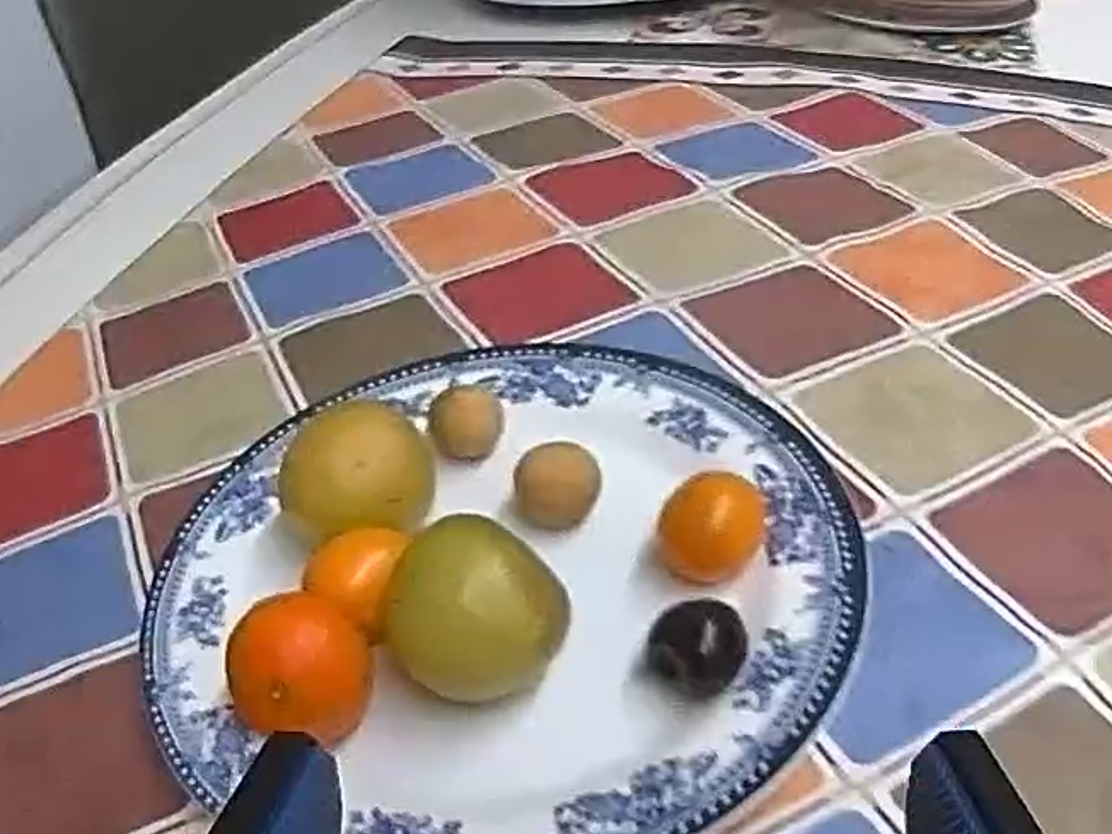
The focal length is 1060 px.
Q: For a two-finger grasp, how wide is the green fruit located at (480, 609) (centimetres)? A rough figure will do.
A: ~5cm.
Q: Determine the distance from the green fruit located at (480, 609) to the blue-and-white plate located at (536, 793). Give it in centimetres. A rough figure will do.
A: ~5cm.
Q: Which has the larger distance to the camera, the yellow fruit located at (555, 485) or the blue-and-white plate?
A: The yellow fruit.
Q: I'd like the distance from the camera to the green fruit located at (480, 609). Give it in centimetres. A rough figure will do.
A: ~26cm.
